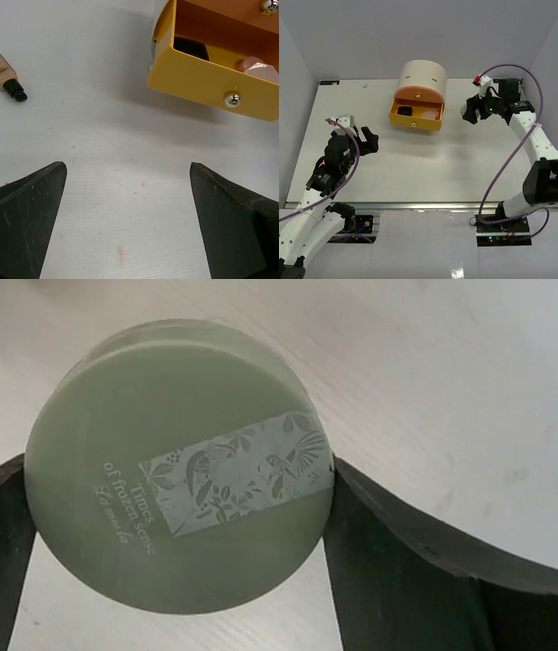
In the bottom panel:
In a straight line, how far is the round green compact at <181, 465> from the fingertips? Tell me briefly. 2.4cm.
